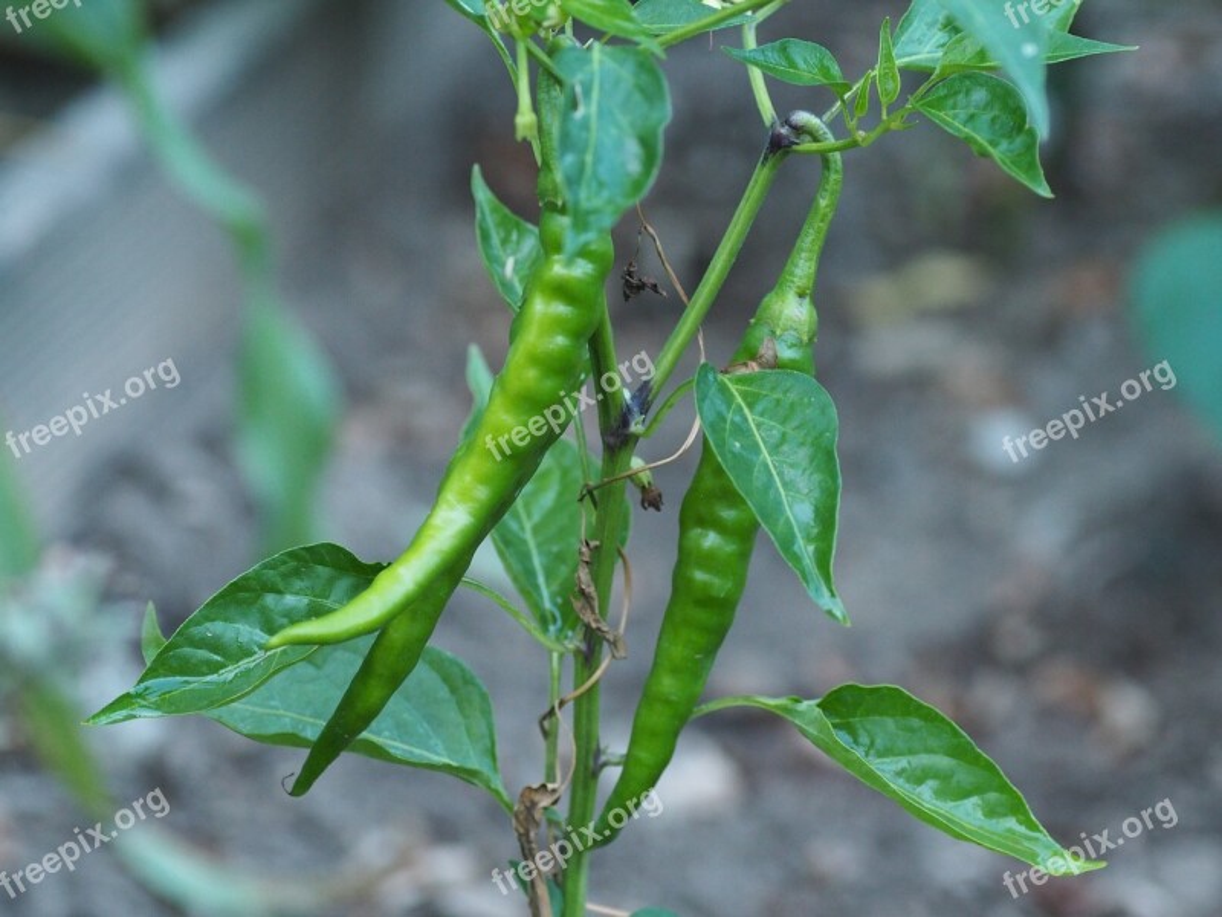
> Give me the depth of the green chili pepper at (472, 469).
about 34.2 cm
> Guess the length of the green chili pepper at (472, 469).
about 11.7 cm
